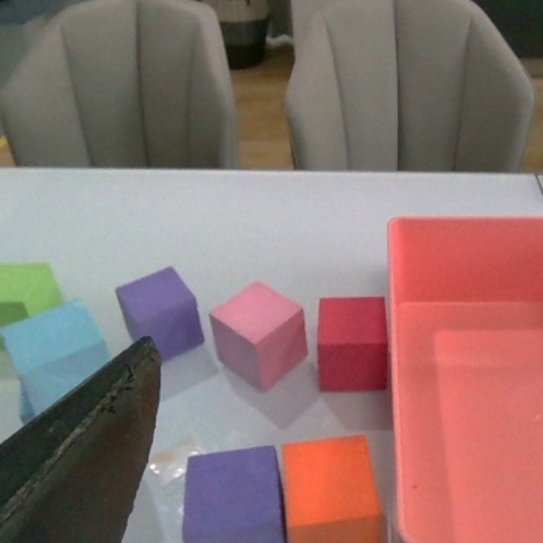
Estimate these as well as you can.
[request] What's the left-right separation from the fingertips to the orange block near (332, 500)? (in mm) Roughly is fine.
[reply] 25 millimetres to the left
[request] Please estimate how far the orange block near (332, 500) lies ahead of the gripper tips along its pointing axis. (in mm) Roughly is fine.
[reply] about 165 millimetres
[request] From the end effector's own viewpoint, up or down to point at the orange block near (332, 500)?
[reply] down
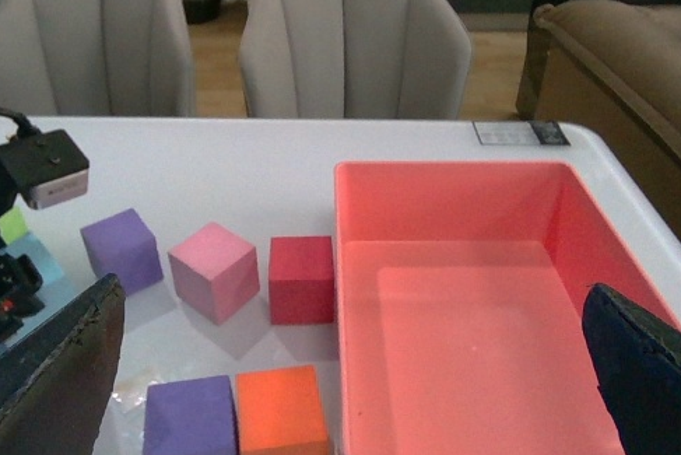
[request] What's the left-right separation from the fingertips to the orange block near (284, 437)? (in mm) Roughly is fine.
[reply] 24 millimetres to the left
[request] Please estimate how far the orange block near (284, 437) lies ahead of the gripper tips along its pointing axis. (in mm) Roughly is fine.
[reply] about 157 millimetres
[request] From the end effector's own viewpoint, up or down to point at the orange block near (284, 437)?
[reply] down
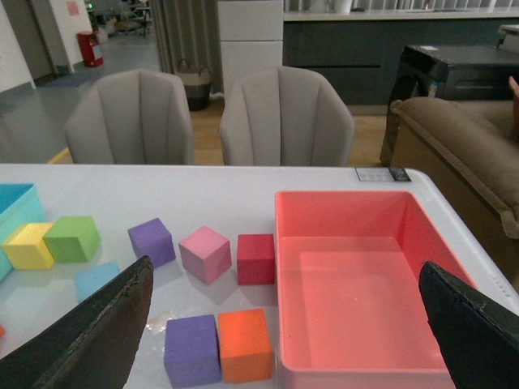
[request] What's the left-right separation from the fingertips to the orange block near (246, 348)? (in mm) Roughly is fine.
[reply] 24 millimetres to the left
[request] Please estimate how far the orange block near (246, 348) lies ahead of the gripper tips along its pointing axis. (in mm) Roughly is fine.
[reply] about 160 millimetres
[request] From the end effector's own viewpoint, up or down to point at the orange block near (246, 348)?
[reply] down
